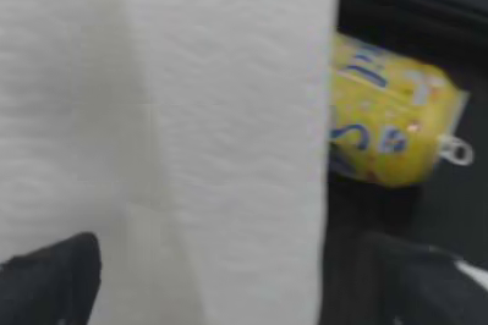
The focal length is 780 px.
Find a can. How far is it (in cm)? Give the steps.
Location: (388, 106)
Edges: (400, 186), (403, 57)
Size in the image = √((403 - 400)² + (186 - 57)²) = 129 px
True size ≈ 6.4 cm
Distance from the camera = focal length × true size / size in the image = 780 × 6.4 / 129 = 38.7 cm
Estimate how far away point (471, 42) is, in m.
0.53
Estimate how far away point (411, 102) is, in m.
0.37
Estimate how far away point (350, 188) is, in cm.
40.7
